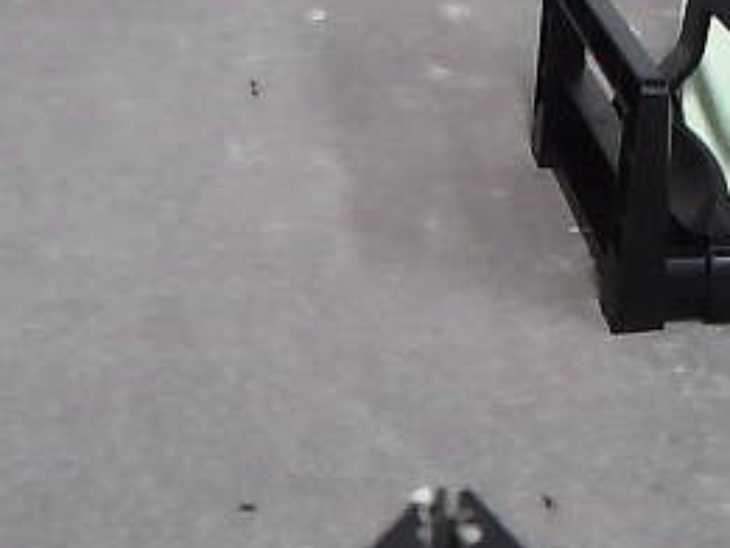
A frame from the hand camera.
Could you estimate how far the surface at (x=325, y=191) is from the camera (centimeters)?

43.7 cm

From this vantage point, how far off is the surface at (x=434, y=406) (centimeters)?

33.7 cm

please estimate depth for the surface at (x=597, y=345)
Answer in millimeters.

360 mm

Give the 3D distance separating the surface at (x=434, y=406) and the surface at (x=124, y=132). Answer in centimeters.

19.5 cm

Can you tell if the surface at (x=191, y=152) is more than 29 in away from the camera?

No

